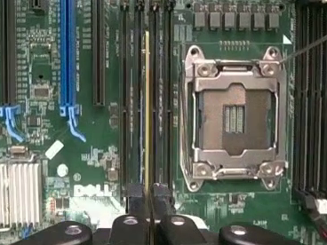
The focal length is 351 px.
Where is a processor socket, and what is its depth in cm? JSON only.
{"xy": [236, 114], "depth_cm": 24.6}
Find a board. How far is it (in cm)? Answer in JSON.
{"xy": [40, 93], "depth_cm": 24.2}
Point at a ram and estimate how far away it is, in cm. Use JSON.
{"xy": [147, 109], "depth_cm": 24.4}
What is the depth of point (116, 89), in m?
0.245
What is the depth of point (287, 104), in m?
0.250
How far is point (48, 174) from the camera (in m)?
0.245
